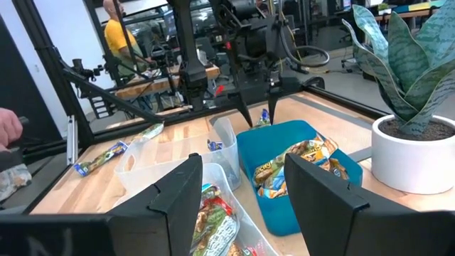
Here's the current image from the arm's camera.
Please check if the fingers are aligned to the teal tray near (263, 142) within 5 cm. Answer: no
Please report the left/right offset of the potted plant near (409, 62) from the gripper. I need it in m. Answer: right 0.202 m
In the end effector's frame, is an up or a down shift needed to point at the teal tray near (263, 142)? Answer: down
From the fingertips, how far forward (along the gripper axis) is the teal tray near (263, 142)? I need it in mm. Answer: 284 mm
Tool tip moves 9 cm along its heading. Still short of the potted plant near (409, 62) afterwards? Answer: yes
